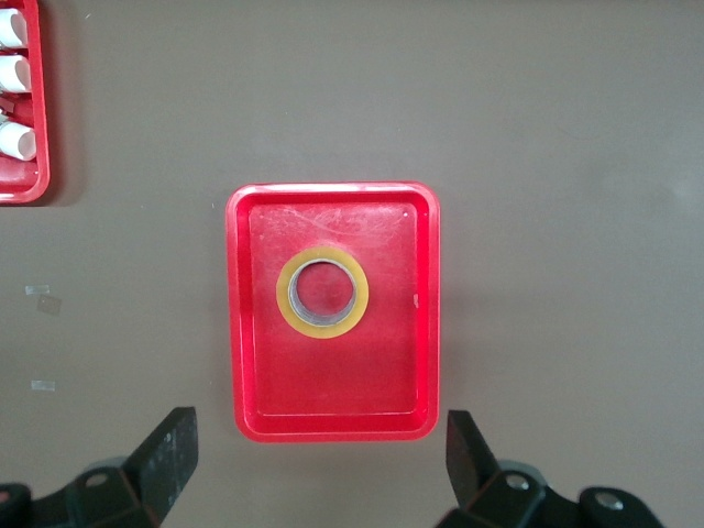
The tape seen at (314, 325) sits 53 centimetres from the camera.
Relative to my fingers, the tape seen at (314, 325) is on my left.
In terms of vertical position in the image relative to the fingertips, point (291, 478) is further down.
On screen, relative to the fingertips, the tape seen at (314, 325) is higher.
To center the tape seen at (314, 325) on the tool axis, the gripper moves 4 centimetres left and 6 centimetres down.
